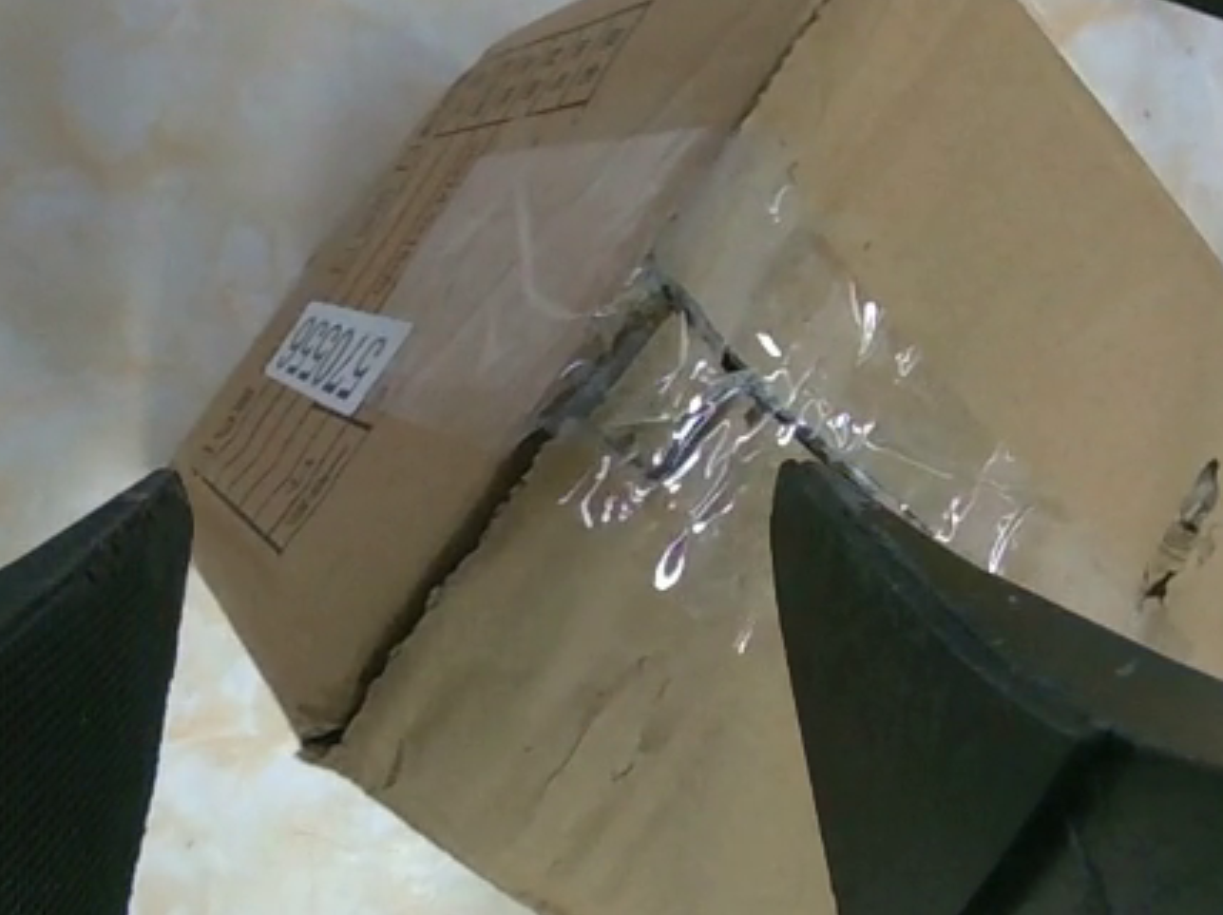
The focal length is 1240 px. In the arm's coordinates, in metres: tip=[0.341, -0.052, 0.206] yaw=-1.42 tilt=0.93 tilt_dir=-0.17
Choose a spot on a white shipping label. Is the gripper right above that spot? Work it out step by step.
White shipping label: at (337, 349)
Spot straight below the gripper: (420, 471)
Offset right in the picture ≈ 0.007 m (measured parallel to the ground, though from here the point appears left of the landing spot)
Offset up in the picture ≈ 0.016 m
Picture right, in the arm's axes = (cos(yaw), sin(yaw)) = (cos(-1.42), sin(-1.42)) = (0.150, -0.989)
Picture up, in the arm's axes = (-sin(yaw), cos(yaw)) = (0.989, 0.150)
Move = offset right × picture right + offset up × picture up = 0.007 × (0.150, -0.989) + 0.016 × (0.989, 0.150) = (0.017, -0.005) m
New position = tip + move = (0.341, -0.052) + (0.017, -0.005) = (0.358, -0.057) m
Distance to move = √(0.017² + (-0.005)²) = 0.018 m
Lined up (within 0.02 m)? 0.018 < 0.02, so yes
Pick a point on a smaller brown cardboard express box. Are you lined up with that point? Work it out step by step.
Smaller brown cardboard express box: at (799, 126)
Spot straight below the gripper: (420, 471)
Offset right in the picture ≈ 0.047 m
Offset up in the picture ≈ 0.048 m
Picture right, in the arm's axes = (cos(yaw), sin(yaw)) = (cos(-1.42), sin(-1.42)) = (0.150, -0.989)
Picture up, in the arm's axes = (-sin(yaw), cos(yaw)) = (0.989, 0.150)
Move = offset right × picture right + offset up × picture up = 0.047 × (0.150, -0.989) + 0.048 × (0.989, 0.150) = (0.055, -0.039) m
New position = tip + move = (0.341, -0.052) + (0.055, -0.039) = (0.396, -0.091) m
Distance to move = √(0.055² + (-0.039)²) = 0.067 m
Lined up (within 0.02 m)? 0.067 ≥ 0.02, so no
